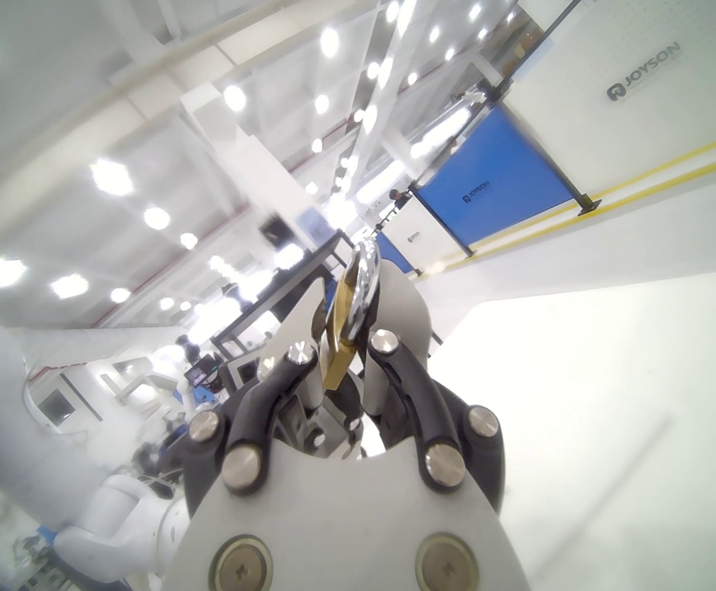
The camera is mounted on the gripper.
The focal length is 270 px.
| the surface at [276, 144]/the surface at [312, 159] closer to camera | The surface at [276, 144] |
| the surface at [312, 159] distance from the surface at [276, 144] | 2.9ft |
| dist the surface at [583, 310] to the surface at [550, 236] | 6.9ft |
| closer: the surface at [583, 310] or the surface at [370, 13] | The surface at [583, 310] |
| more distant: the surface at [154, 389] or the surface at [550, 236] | The surface at [154, 389] |
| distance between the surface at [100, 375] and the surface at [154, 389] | 3.0ft |
